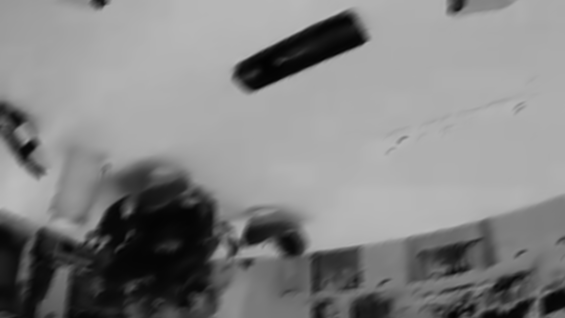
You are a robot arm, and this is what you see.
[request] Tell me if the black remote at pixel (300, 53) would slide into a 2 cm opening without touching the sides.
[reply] No
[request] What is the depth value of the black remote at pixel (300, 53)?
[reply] The depth is 30.1 cm.
